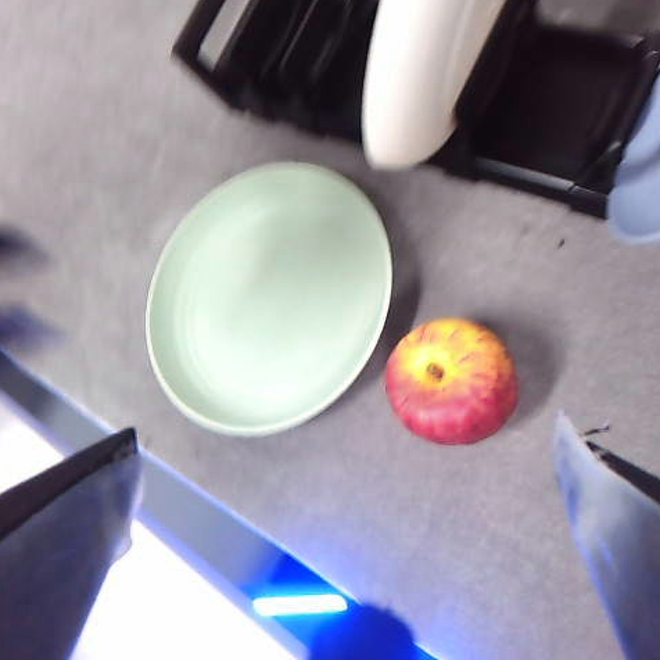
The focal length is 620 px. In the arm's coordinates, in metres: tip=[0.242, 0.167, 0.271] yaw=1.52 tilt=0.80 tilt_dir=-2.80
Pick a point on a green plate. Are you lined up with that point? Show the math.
Green plate: pixel (269, 293)
Where the gripper would land if it went straight down: (515, 517)
Gap right in the picture ≈ -0.163 m
Gap up in the picture ≈ 0.159 m
Picture right, in the arm's axes = (cos(yaw), sin(yaw)) = (cos(1.52), sin(1.52)) = (0.051, 0.999)
Picture up, in the arm's axes = (-sin(yaw), cos(yaw)) = (-0.999, 0.051)
Move = gap right * picture right + gap up * picture up = -0.163 * (0.051, 0.999) + 0.159 * (-0.999, 0.051) = (-0.167, -0.155) m
Target = tip + move = (0.242, 0.167) + (-0.167, -0.155) = (0.075, 0.012) m
Length of the move = sqrt((-0.167)^2 + (-0.155)^2) = 0.228 m
Lined up (within 0.02 m)? 0.228 >= 0.02, so no
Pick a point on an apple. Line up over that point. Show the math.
Apple: pixel (451, 383)
Where the gripper would land if it went straight down: (515, 517)
Gap right in the picture ≈ -0.020 m
Gap up in the picture ≈ 0.065 m
Picture right, in the arm's axes = (cos(yaw), sin(yaw)) = (cos(1.52), sin(1.52)) = (0.051, 0.999)
Picture up, in the arm's axes = (-sin(yaw), cos(yaw)) = (-0.999, 0.051)
Move = gap right * picture right + gap up * picture up = -0.020 * (0.051, 0.999) + 0.065 * (-0.999, 0.051) = (-0.066, -0.017) m
Target = tip + move = (0.242, 0.167) + (-0.066, -0.017) = (0.176, 0.150) m
Length of the move = sqrt((-0.066)^2 + (-0.017)^2) = 0.068 m
Lined up already (within 0.02 m)? 0.068 >= 0.02, so no
